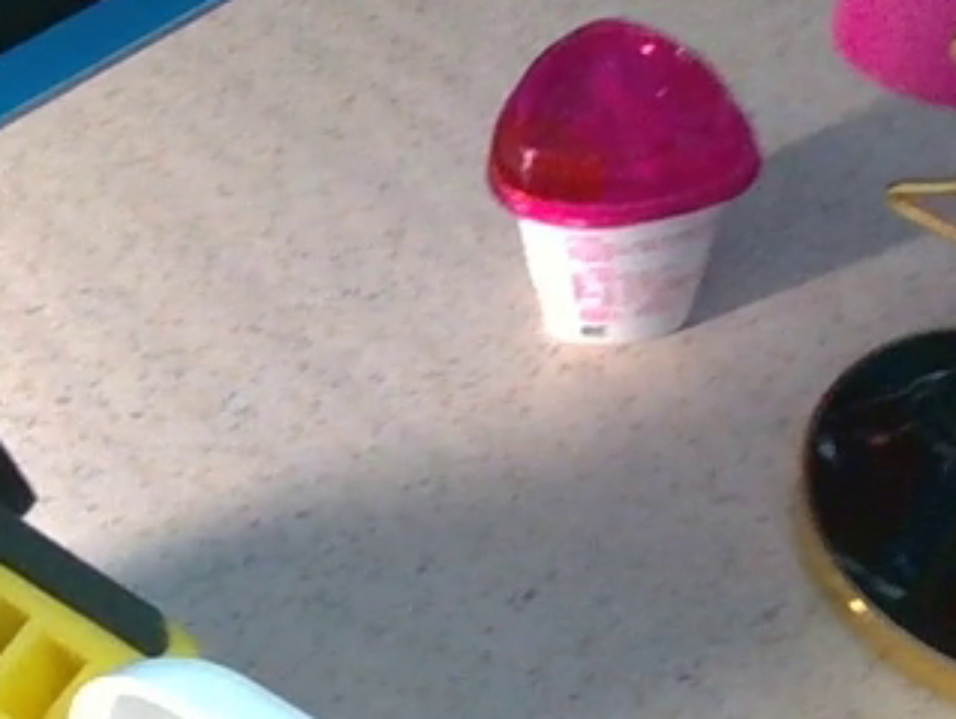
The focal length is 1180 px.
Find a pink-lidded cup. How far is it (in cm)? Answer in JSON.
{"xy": [620, 197], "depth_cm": 41.6}
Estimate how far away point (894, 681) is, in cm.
39.8
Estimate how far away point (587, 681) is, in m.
0.410
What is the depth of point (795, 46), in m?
0.609
